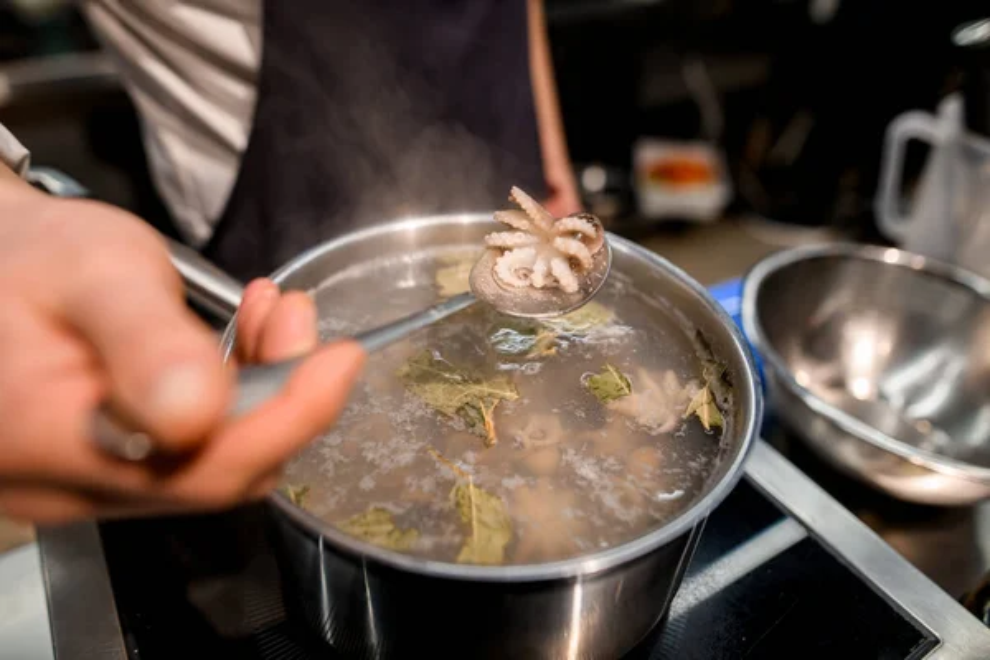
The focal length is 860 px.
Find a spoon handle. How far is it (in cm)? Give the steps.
Position in the image: (271, 378)
Endpoints: (99, 444), (476, 299)
Size in pixels = √((476 − 99)² + (444 − 299)²) = 404 px
True size ≈ 13.1 cm
Depth = focal length × true size ÷ size in pixels = 860 × 13.1 ÷ 404 = 27.9 cm
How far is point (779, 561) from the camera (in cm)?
44.0
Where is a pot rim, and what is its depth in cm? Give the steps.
Position in the image: (558, 565)
Endpoints: (226, 357), (741, 461)
Size in pixels = √((741 − 226)² + (461 − 357)²) = 525 px
True size ≈ 19.0 cm
Depth = focal length × true size ÷ size in pixels = 860 × 19.0 ÷ 525 = 31.1 cm
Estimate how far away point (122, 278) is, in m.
0.26
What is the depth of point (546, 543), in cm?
36.7
